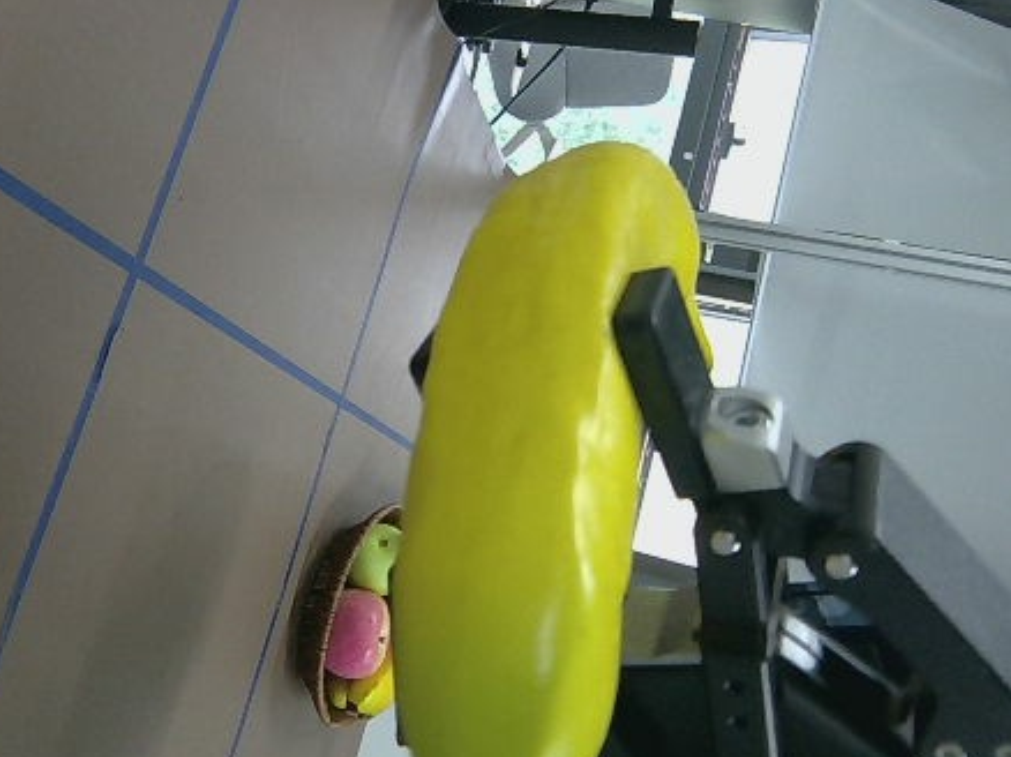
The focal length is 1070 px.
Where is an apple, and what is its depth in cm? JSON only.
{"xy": [358, 624], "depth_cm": 104.1}
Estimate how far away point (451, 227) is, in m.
1.256
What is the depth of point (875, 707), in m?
0.205
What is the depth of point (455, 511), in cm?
17.8
